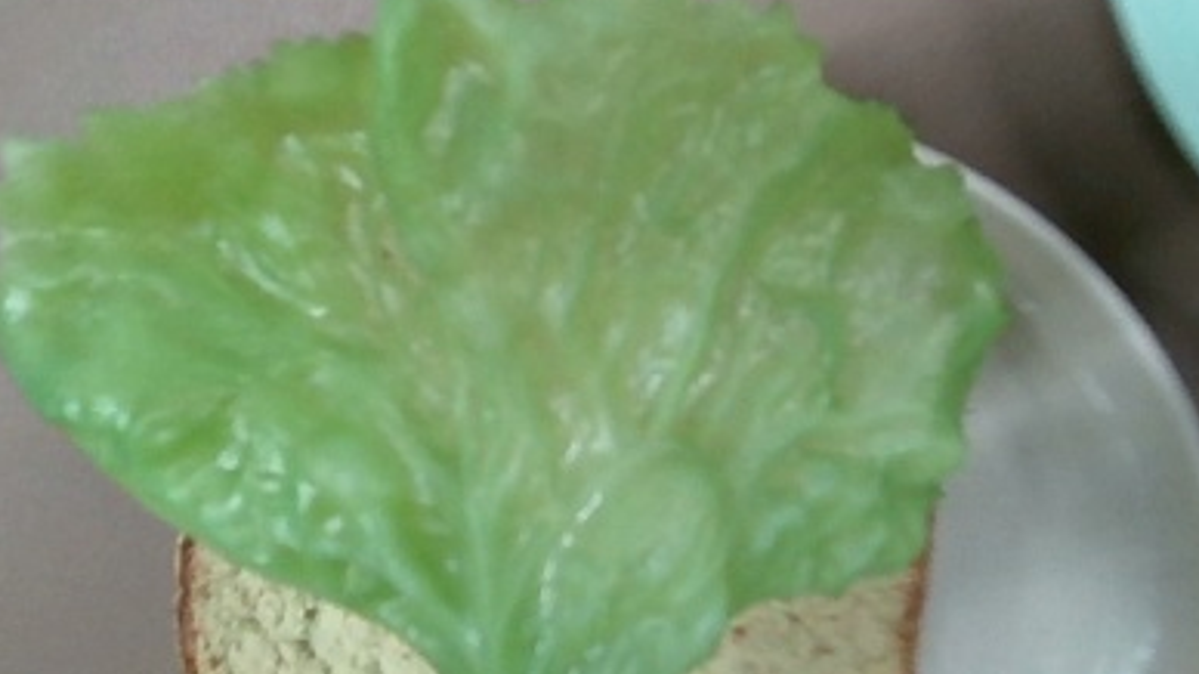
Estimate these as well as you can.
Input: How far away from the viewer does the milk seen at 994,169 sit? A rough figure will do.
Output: The camera can't see the milk from here.
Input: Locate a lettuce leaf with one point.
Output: 499,360
